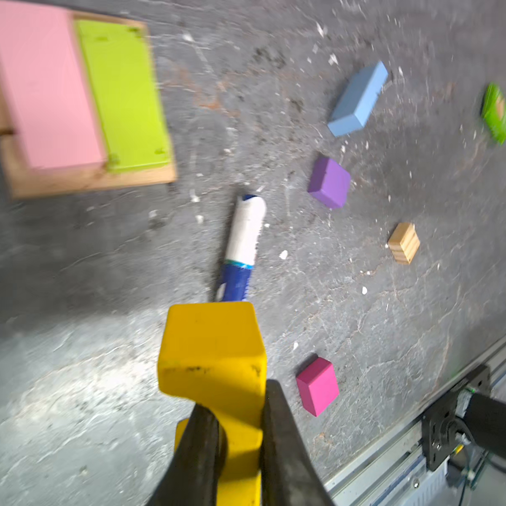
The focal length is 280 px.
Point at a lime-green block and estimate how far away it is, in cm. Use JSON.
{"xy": [117, 51], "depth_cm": 13.0}
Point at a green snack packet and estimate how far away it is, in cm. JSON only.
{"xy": [496, 113], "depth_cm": 42.8}
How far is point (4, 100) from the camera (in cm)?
12.0
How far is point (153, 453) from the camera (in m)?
0.173
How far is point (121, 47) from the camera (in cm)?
13.1
